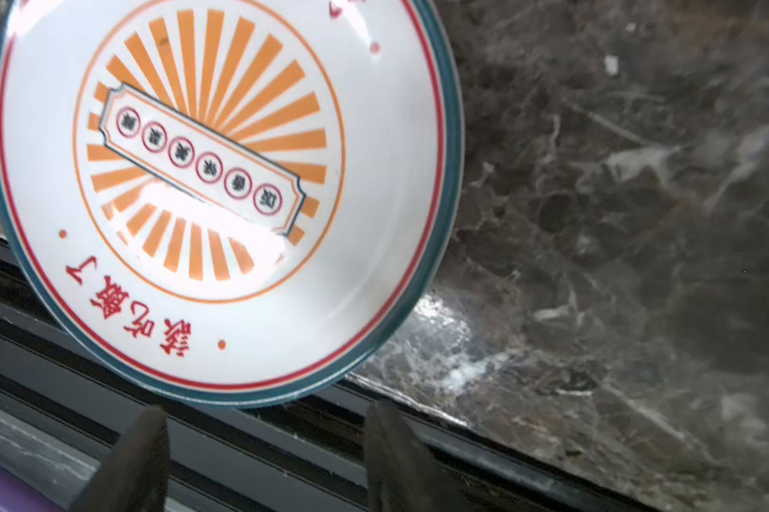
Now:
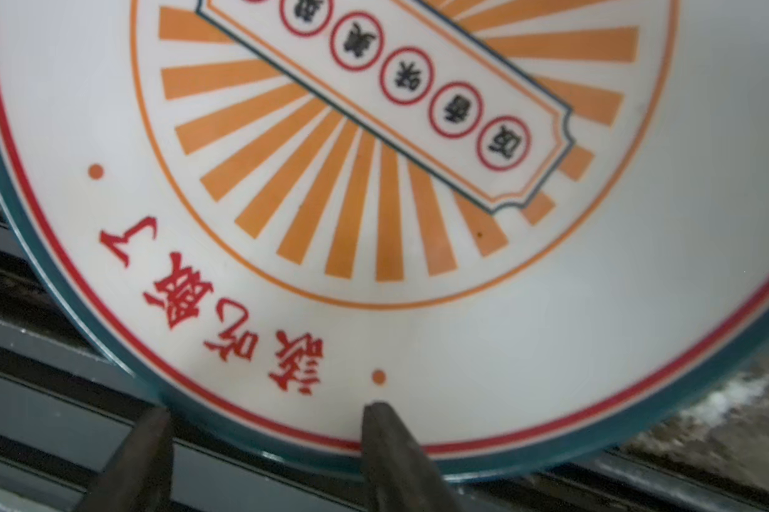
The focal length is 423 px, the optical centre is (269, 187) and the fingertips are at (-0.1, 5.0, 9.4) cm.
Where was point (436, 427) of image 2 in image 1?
[246, 378]
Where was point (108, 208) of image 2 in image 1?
[69, 253]
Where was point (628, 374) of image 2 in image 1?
[348, 334]
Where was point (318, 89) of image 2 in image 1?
[167, 179]
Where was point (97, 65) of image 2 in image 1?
[60, 170]
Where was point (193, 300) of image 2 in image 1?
[117, 303]
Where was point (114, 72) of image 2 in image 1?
[67, 179]
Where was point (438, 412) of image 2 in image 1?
[252, 364]
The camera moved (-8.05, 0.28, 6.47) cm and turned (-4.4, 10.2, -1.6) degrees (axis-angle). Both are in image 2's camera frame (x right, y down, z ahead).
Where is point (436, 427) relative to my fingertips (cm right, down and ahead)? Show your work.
Match in image 1: (246, 378)
Lens distortion: small
Corrected for the turn = (246, 378) rotated by (4.4, -10.2, 1.6) degrees = (166, 343)
Disparity in x = 166 - 436 = -270 px
Pixels from centre = 166 - 269 = -103 px
Depth = (focal length × move right - pixels from centre × move ahead) / disparity = (423 × (-8.05) - (-103) × 6.47) / (-270) = (-3405.15 - (-666.41)) / (-270) = -2738.74 / (-270) = 10.1 cm
Right of the camera ≈ 4.0 cm
Down from the camera ≈ 5.4 cm
From the fingertips = (right, down, depth) - fingertips = (4.0, 5.4, 10.1) - (-0.1, 5.0, 9.4) = (4.1, 0.4, 0.7) cm
Between the fingers? maybe
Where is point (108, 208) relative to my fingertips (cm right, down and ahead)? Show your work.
Match in image 1: (69, 253)
Lens distortion: small
Corrected for the turn = (69, 253) rotated by (4.4, -10.2, 1.6) degrees = (-32, 218)
Disparity in x = -32 - 108 = -140 px
Pixels from centre = -32 - 269 = -301 px
Depth = (focal length × move right - pixels from centre × move ahead) / disparity = (423 × (-8.05) - (-301) × 6.47) / (-140) = (-3405.15 - (-1947.47)) / (-140) = -1457.68 / (-140) = 10.4 cm
Right of the camera = (x - centre x) × depth / focal length = (108 - 269) × 10.4 / 423 = -4.0 cm
Down from the camera = (y - centre y) × depth / focal length = (208 - 187) × 10.4 / 423 = 0.5 cm
From the fingertips = (right, down, depth) - fingertips = (-4.0, 0.5, 10.4) - (-0.1, 5.0, 9.4) = (-3.9, -4.5, 1.0) cm
Between the fingers? no
